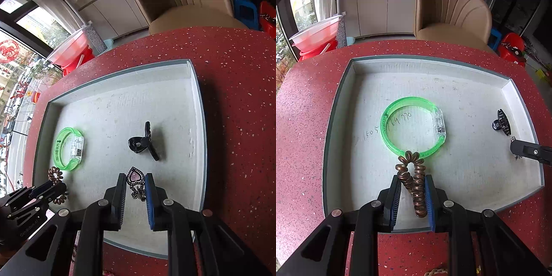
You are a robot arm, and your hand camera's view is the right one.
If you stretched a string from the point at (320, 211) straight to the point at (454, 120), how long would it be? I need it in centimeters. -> 20.9 cm.
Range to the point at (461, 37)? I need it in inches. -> 21.2 in.
